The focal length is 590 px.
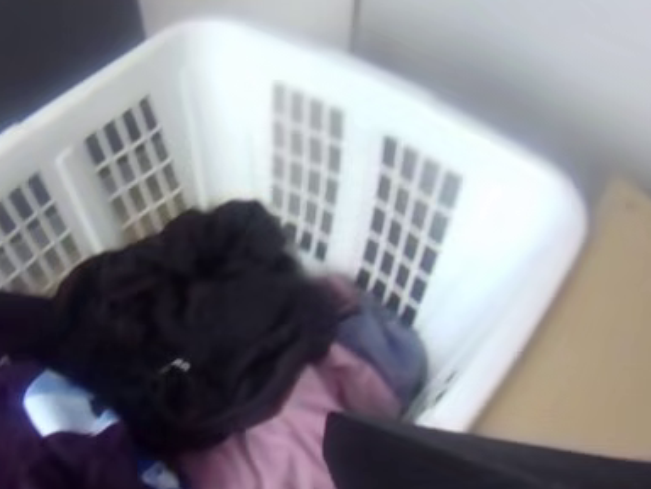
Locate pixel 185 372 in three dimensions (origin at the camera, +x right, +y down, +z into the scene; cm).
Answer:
(-10.5, 9.8, 43.0)

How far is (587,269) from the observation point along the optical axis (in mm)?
384

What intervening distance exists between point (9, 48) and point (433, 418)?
3.260 ft

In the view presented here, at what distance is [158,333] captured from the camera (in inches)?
20.41

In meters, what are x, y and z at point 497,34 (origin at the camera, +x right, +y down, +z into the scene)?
(0.225, -0.252, 0.673)

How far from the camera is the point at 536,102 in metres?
0.693

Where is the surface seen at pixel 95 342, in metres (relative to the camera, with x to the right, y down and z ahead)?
(-0.203, 0.088, 0.487)

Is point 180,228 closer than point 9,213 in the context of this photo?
No

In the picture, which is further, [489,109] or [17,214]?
[489,109]

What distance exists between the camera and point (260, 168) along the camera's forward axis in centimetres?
60.0

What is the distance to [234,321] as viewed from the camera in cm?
50.5

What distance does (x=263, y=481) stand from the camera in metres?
0.388

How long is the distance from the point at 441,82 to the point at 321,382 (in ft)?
1.642

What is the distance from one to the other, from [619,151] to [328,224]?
377 millimetres

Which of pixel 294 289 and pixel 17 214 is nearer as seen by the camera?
pixel 17 214

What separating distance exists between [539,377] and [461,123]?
200 millimetres

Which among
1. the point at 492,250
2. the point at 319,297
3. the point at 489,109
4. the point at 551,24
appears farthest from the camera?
the point at 489,109

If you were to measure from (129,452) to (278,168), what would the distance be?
325 mm

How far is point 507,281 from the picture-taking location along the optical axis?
0.425 meters

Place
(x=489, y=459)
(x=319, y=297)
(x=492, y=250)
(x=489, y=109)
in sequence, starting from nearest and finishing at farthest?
(x=489, y=459)
(x=492, y=250)
(x=319, y=297)
(x=489, y=109)

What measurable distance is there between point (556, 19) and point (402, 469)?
649 millimetres

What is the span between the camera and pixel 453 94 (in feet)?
2.558

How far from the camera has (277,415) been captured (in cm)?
41.8
